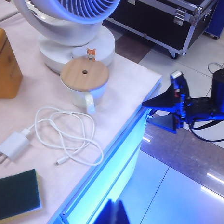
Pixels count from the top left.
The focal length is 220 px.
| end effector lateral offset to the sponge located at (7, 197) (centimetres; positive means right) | -20.5 |
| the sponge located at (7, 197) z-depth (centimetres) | 36.2 |
